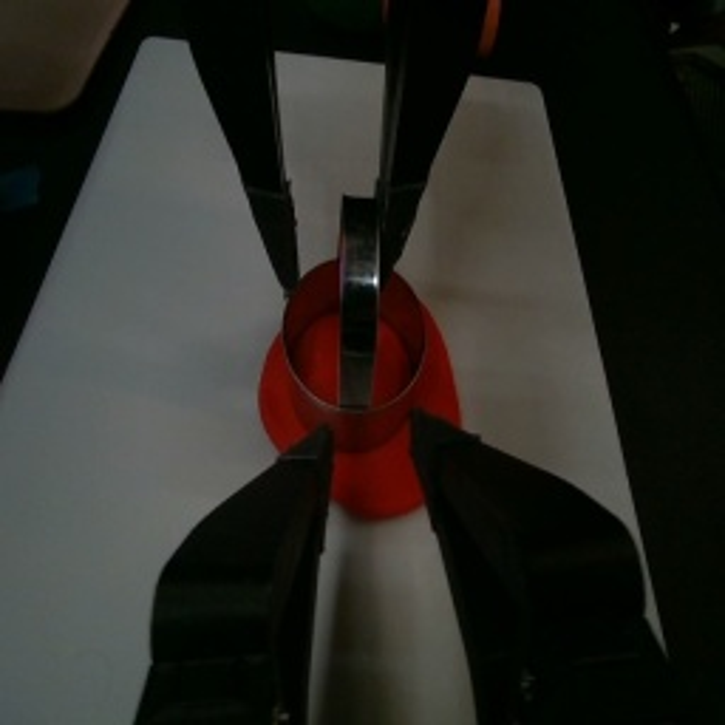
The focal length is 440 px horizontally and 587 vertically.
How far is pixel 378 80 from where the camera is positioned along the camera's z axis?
0.28 metres

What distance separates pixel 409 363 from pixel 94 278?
0.15 metres

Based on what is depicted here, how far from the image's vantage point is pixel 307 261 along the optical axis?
21.9 centimetres

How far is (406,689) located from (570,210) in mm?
201

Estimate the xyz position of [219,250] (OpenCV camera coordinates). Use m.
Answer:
(-0.071, -0.042, 0.218)

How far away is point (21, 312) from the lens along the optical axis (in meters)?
0.20

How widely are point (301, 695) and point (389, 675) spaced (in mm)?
61

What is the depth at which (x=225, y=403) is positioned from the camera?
0.19 m

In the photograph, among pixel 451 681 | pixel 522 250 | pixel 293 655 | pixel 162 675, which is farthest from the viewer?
pixel 522 250

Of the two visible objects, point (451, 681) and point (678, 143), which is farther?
point (678, 143)

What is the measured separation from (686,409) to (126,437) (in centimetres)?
24.2

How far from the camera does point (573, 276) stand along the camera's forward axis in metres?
0.22

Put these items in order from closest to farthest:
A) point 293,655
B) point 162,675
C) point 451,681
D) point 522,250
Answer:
point 162,675 → point 293,655 → point 451,681 → point 522,250

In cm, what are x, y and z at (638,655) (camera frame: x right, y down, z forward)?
(4.2, 3.4, 6.7)

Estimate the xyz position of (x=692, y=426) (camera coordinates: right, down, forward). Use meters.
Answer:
(0.146, 0.021, 0.193)

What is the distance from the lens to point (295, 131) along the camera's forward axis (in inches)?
10.11

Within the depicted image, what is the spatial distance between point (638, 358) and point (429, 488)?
0.451 feet

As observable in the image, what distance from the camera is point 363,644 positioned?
0.501 feet

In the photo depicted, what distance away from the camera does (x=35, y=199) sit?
8.88 inches

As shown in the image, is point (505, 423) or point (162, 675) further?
point (505, 423)

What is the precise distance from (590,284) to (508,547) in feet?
0.59

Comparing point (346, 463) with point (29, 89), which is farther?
point (29, 89)

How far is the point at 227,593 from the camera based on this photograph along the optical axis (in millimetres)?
70
